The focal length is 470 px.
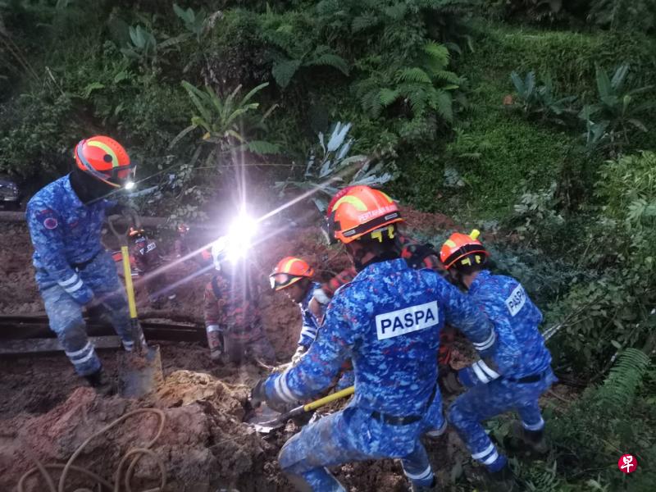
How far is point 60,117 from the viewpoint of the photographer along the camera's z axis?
9023 mm

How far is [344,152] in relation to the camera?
8.27 meters

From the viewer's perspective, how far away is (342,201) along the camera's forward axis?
2697mm

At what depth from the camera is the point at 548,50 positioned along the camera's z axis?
364 inches

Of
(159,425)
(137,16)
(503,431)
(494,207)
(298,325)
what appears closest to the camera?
(159,425)

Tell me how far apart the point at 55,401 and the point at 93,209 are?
2.00 metres

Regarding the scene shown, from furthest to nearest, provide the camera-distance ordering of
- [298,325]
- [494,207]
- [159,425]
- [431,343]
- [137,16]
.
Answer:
[137,16]
[494,207]
[298,325]
[159,425]
[431,343]

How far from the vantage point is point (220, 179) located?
27.6ft

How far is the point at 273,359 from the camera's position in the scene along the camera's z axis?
5.44 meters

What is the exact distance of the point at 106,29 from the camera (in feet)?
32.7

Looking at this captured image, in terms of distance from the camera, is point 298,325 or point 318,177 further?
point 318,177

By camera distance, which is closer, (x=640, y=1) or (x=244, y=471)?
(x=244, y=471)

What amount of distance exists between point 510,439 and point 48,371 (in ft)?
15.9

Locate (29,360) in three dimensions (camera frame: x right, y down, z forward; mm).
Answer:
(-3360, 1286, 5254)

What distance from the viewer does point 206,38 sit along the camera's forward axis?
9094 millimetres

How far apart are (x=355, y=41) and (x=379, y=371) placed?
8103 mm

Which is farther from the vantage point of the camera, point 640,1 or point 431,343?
point 640,1

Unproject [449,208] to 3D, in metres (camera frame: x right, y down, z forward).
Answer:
(2.13, -0.65, 8.16)

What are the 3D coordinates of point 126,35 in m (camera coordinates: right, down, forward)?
(-4.13, -4.32, 9.59)

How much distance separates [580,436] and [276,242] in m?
5.06

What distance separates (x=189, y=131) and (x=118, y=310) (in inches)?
183

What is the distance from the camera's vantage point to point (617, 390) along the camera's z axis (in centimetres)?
419

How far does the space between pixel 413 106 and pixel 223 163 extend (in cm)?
356
